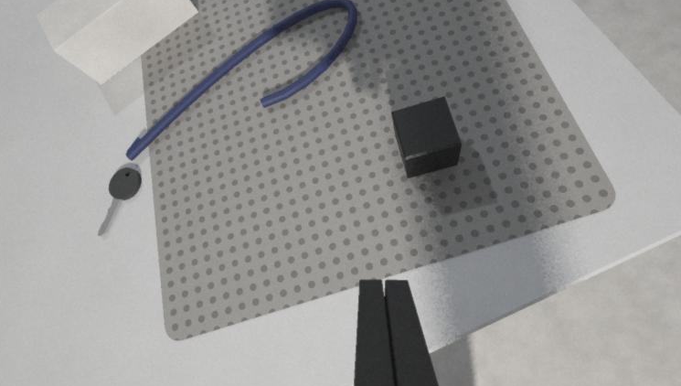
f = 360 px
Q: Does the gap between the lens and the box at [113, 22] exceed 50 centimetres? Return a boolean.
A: False
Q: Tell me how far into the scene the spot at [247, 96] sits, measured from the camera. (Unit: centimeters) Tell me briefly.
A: 26 centimetres from the camera.
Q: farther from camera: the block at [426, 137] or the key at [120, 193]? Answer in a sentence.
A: That's the key.
